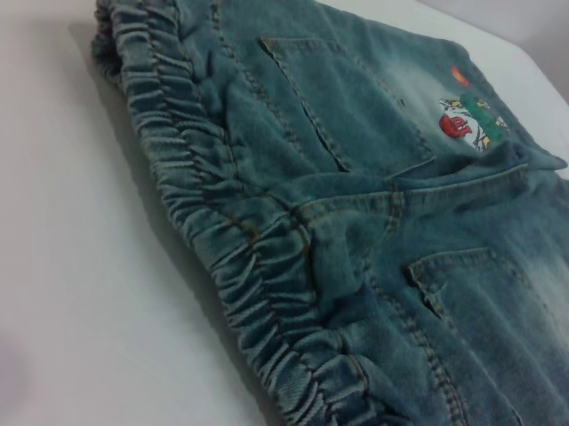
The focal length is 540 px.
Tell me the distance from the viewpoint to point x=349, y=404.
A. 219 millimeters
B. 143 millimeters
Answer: A
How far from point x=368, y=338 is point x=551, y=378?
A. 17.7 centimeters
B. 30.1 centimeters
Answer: A
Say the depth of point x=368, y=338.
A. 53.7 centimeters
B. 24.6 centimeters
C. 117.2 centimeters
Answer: B
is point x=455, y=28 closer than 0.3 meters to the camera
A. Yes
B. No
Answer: B
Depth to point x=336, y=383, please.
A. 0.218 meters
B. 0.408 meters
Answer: A
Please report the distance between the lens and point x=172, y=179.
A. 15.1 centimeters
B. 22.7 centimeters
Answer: B
